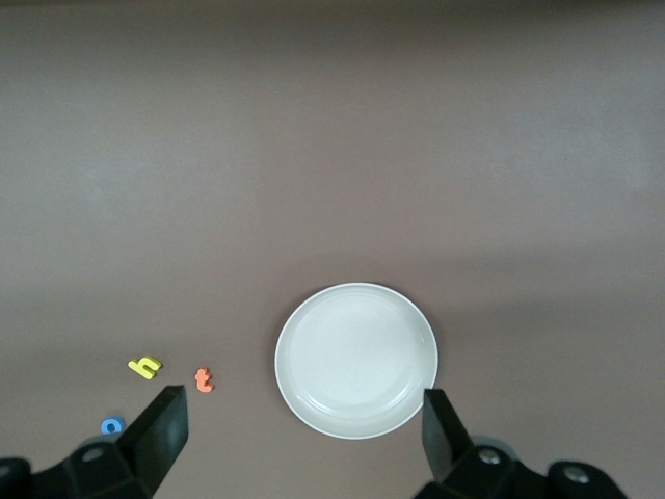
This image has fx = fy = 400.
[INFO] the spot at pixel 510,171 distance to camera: 48.8 cm
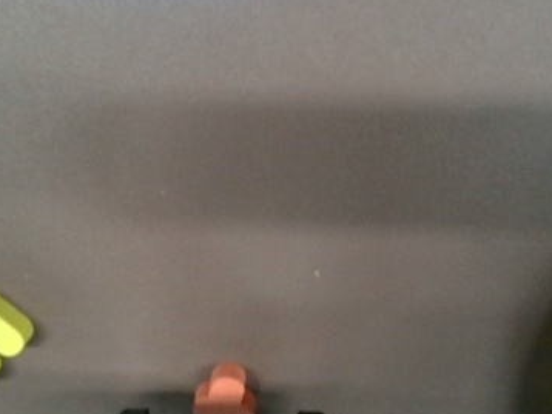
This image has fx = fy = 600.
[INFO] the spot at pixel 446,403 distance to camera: 16.6 cm
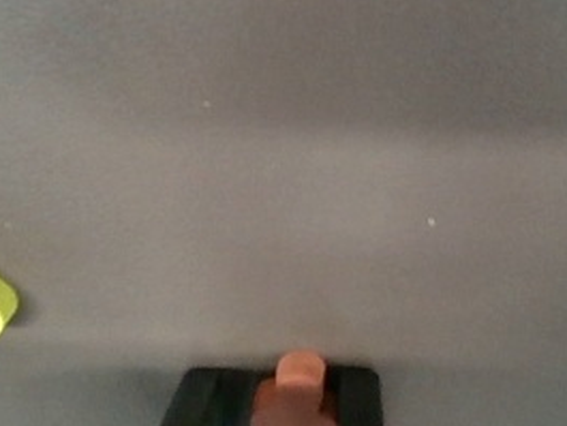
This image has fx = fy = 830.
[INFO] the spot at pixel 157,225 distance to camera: 14.9 cm
